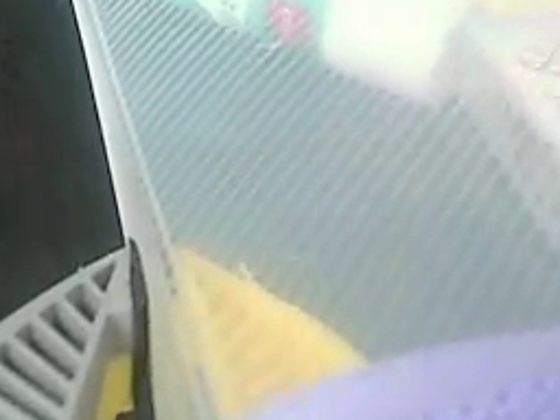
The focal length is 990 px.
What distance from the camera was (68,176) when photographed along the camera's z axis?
0.27 metres

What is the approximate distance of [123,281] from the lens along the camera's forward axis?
5.06 inches

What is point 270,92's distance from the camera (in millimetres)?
205

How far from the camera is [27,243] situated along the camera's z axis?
266 millimetres

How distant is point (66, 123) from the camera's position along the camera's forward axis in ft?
0.87

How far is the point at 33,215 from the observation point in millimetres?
265

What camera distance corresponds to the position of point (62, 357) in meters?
0.11
